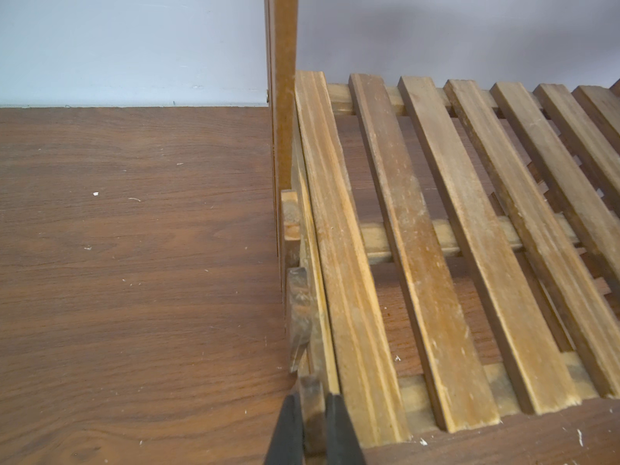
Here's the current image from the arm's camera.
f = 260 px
Q: Are the camera and the point at <551, 266> more than 200 millimeters apart? Yes or no?
A: no
Q: In terms of depth, which comes first from the camera: the point at <324, 108> or the point at <147, 360>?
A: The point at <324, 108>, it seems.
Q: Given 200 millimeters, is the point at <593, 310> nearer the camera than that? Yes or no?
A: yes
Q: Estimate the distance between the camera and the point at <610, 230>.
A: That's 150 millimeters.
Q: Which one is closer up, the point at <309, 246> or the point at <162, 226>?
A: It's the point at <309, 246>.
Q: how far away is the point at <147, 360> from the point at <162, 226>
A: Close to 135 millimeters.
Q: Give an estimate of the distance between the point at <309, 246> and the point at <324, 108>.
A: Roughly 92 millimeters in a straight line.
